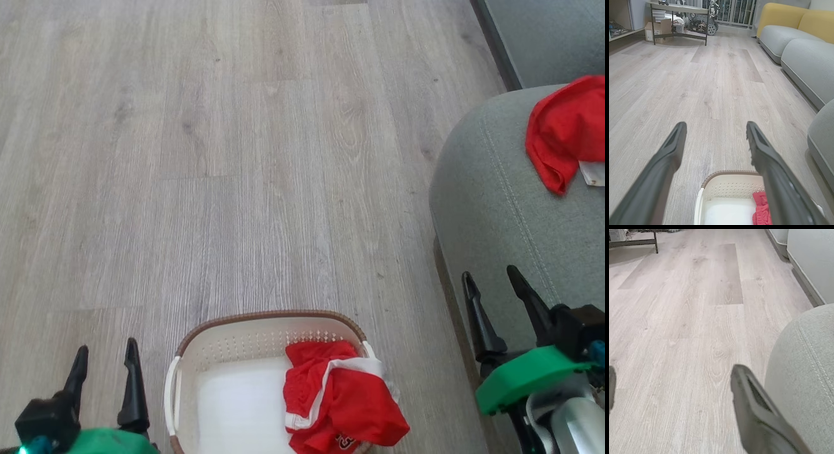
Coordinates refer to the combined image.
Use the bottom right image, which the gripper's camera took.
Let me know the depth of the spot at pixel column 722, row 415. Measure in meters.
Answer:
about 0.807 meters
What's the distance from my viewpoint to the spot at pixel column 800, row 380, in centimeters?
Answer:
about 41.3 centimeters
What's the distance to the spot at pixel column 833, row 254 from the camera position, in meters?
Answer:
about 1.031 meters
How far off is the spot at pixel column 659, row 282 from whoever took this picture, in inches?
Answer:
about 69.3 inches
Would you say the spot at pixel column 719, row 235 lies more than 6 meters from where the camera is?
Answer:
no
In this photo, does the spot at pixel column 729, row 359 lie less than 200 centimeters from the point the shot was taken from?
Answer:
yes
